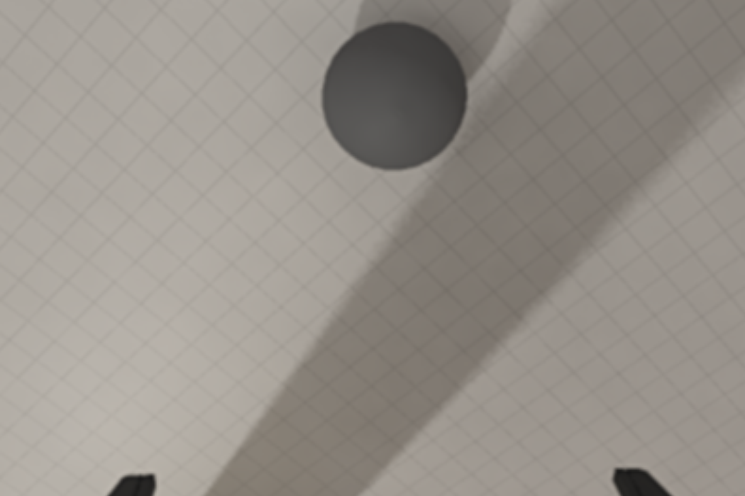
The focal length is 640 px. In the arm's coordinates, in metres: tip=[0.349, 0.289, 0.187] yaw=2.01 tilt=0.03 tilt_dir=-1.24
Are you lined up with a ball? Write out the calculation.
Ball: pixel (395, 97)
Spot straight below the gripper: (371, 206)
Gap right in the image ≈ 0.007 m
Gap up in the image ≈ 0.063 m
Image right, in the arm's axes = (cos(yaw), sin(yaw)) = (cos(2.01), sin(2.01)) = (-0.425, 0.905)
Image up, in the arm's axes = (-sin(yaw), cos(yaw)) = (-0.905, -0.425)
Move = gap right · image right + gap up · image up = 0.007 · (-0.425, 0.905) + 0.063 · (-0.905, -0.425) = (-0.060, -0.020) m
Goal = tip + move = (0.349, 0.289) + (-0.060, -0.020) = (0.289, 0.269) m
Distance to move = √((-0.060)² + (-0.020)²) = 0.063 m
Lined up (within 0.02 m)? 0.063 ≥ 0.02, so no
